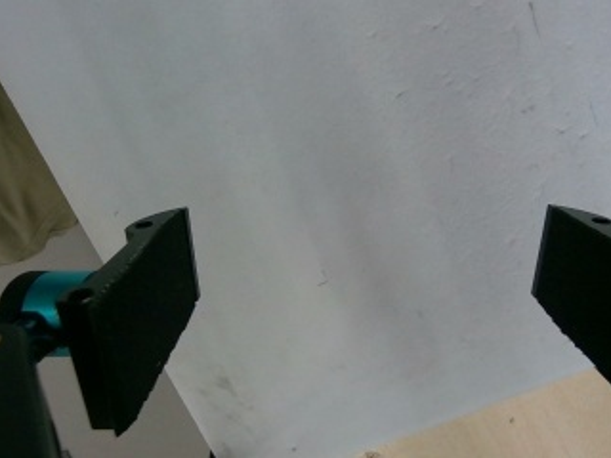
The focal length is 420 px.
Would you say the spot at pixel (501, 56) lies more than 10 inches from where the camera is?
no
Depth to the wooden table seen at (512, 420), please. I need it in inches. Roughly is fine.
9 inches
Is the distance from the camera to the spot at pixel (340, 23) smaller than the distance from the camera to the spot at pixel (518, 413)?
yes
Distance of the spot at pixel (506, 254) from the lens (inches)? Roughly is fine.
8 inches
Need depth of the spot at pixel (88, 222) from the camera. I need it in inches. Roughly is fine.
8 inches
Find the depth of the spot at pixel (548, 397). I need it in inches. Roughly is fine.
9 inches
